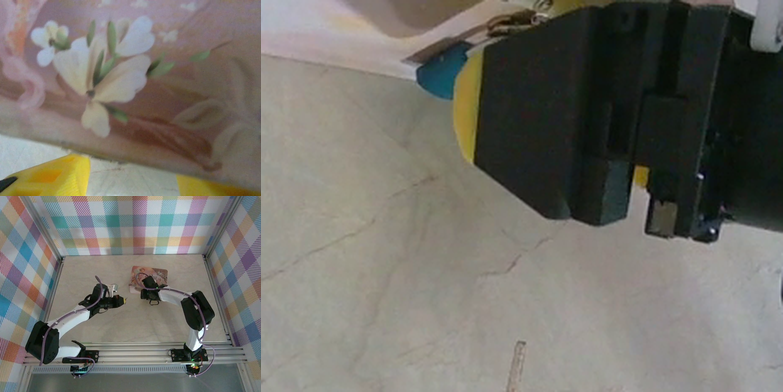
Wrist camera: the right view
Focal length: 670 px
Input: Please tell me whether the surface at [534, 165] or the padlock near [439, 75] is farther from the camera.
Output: The padlock near [439, 75] is farther.
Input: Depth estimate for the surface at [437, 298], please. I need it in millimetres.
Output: 259 mm or so.
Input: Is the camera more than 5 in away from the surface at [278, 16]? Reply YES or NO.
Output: YES
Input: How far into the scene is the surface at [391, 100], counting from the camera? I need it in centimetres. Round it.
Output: Estimated at 27 cm.
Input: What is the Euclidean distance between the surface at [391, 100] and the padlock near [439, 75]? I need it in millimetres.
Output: The distance is about 25 mm.
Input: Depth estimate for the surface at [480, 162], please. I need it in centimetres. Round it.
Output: The depth is 21 cm.
